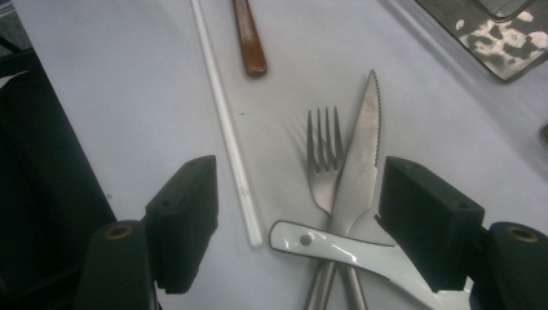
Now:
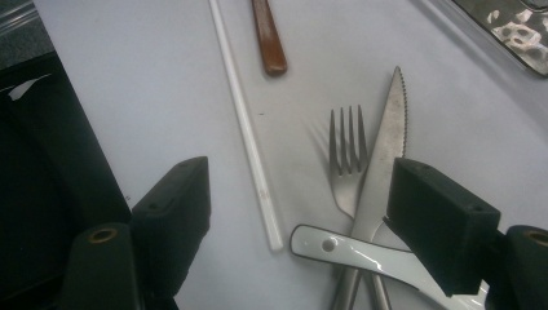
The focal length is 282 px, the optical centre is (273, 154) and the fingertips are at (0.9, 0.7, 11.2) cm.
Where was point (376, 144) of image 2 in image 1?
[352, 143]
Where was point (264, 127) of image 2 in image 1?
[245, 126]
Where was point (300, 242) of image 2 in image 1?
[279, 237]
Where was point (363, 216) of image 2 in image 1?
[339, 212]
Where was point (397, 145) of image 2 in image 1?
[371, 144]
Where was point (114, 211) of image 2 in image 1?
[95, 210]
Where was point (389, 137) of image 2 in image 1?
[364, 137]
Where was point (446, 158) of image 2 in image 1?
[417, 156]
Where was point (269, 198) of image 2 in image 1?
[249, 195]
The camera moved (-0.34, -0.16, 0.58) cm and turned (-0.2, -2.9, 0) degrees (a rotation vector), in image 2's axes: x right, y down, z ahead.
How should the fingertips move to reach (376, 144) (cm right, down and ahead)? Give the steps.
In image 1: (352, 143)
Lens distortion: small
With the camera's turn undone = (352, 143) rotated by (0.2, 2.9, 0) degrees = (368, 142)
Disparity in x = 368 − 376 = -8 px, too small to triangulate
Depth ≈ 17.0 cm
Right of the camera = (x − centre x) × depth / focal length = (376 − 273) × 17.0 / 282 = 6.2 cm
Down from the camera = (y − centre y) × depth / focal length = (144 − 154) × 17.0 / 282 = -0.6 cm
Offset = (right, down, depth) − fingertips = (6.2, -0.6, 17.0) − (0.9, 0.7, 11.2) = (5.3, -1.3, 5.8) cm
Between the fingers? no
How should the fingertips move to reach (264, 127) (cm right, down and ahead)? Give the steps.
In image 1: (245, 126)
Lens distortion: small
With the camera's turn undone = (245, 126) rotated by (0.2, 2.9, 0) degrees = (259, 125)
Disparity in x = 259 − 264 = -5 px, too small to triangulate
Depth ≈ 18.1 cm
Right of the camera = (x − centre x) × depth / focal length = (264 − 273) × 18.1 / 282 = -0.6 cm
Down from the camera = (y − centre y) × depth / focal length = (127 − 154) × 18.1 / 282 = -1.7 cm
Offset = (right, down, depth) − fingertips = (-0.6, -1.7, 18.1) − (0.9, 0.7, 11.2) = (-1.5, -2.4, 6.9) cm
Between the fingers? no
